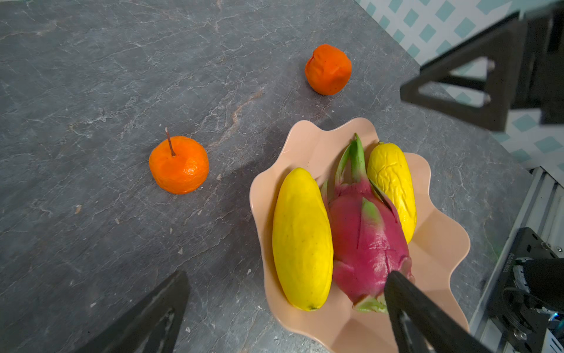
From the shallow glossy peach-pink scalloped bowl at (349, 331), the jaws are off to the left as seen in the photo.
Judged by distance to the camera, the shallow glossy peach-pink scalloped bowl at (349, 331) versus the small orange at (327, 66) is closer.
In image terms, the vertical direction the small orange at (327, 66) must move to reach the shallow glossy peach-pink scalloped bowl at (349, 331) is down.
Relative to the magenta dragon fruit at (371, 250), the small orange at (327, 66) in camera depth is farther.
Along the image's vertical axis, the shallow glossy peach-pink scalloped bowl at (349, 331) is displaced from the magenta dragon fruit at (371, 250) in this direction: down.
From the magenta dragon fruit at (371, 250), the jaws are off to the left as seen in the photo.
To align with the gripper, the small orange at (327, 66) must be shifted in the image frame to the left.
